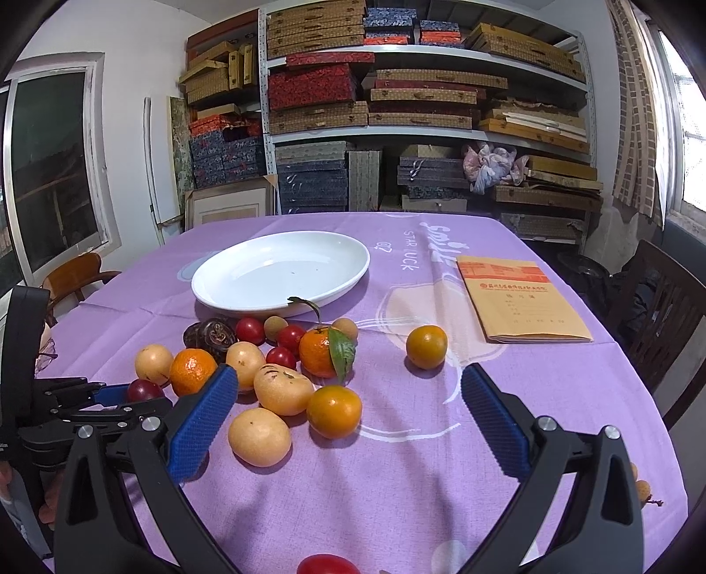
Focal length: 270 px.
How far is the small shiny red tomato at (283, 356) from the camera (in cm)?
22.5
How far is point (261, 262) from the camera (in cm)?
44.3
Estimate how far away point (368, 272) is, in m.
0.403
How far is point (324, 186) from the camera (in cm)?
139.4
